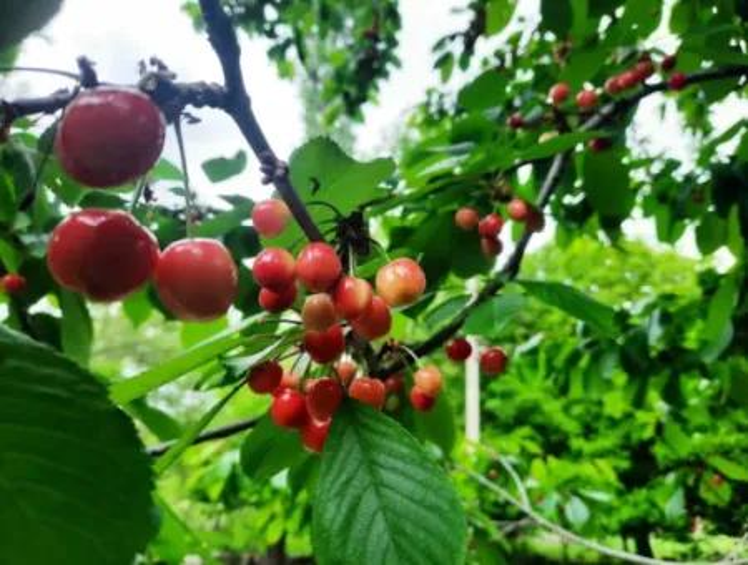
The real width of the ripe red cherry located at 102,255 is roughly 0.024 m.
